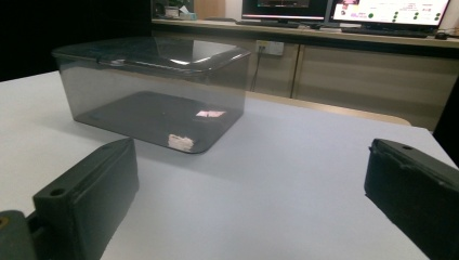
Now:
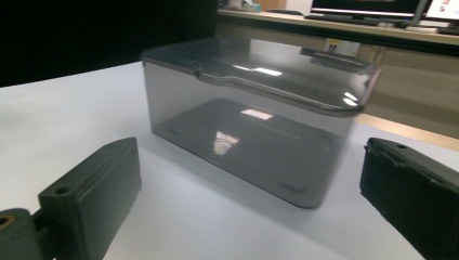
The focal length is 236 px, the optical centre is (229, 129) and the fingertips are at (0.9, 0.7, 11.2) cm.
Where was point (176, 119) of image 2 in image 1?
[99, 109]
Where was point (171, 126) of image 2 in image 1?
[93, 114]
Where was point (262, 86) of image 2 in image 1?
[143, 63]
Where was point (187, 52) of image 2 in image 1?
[94, 47]
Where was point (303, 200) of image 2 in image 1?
[194, 149]
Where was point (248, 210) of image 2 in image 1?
[152, 161]
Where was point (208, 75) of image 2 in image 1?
[104, 60]
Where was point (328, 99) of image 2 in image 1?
[192, 66]
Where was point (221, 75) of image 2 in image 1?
[114, 59]
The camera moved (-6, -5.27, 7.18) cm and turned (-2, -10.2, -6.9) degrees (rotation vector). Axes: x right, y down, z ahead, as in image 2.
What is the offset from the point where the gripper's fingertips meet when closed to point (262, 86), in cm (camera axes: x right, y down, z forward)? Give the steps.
Same point in image 1: (143, 63)
Lens distortion: small
Corrected for the turn = (143, 63) rotated by (2, 10.2, 6.9) degrees = (196, 50)
Parallax in x = 196 - 262 = -66 px
Pixels from centre = 196 - 229 = -33 px
Depth = (focal length * move right - pixels from centre * move ahead) / parallax = (236 * (-6) - (-33) * 7.18) / (-66) = (-1416 - (-236.94)) / (-66) = -1179.06 / (-66) = 17.9 cm
Right of the camera = (x - centre x) * depth / focal length = (262 - 229) * 17.9 / 236 = 2.5 cm
Down from the camera = (y - centre y) * depth / focal length = (86 - 129) * 17.9 / 236 = -3.3 cm
Offset = (right, down, depth) - fingertips = (2.5, -3.3, 17.9) - (0.9, 0.7, 11.2) = (1.6, -4.0, 6.7) cm
Would closing now pinch that exact spot? no
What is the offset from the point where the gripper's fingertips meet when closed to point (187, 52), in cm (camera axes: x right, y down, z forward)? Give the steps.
Same point in image 1: (94, 47)
Lens distortion: small
Corrected for the turn = (94, 47) rotated by (2, 10.2, 6.9) degrees = (154, 32)
Parallax in x = 154 - 187 = -33 px
Pixels from centre = 154 - 229 = -75 px
Depth = (focal length * move right - pixels from centre * move ahead) / parallax = (236 * (-6) - (-75) * 7.18) / (-33) = (-1416 - (-538.5)) / (-33) = -877.5 / (-33) = 26.6 cm
Right of the camera = (x - centre x) * depth / focal length = (187 - 229) * 26.6 / 236 = -4.7 cm
Down from the camera = (y - centre y) * depth / focal length = (52 - 129) * 26.6 / 236 = -8.7 cm
Offset = (right, down, depth) - fingertips = (-4.7, -8.7, 26.6) - (0.9, 0.7, 11.2) = (-5.6, -9.4, 15.4) cm
Would closing now pinch that exact spot? no
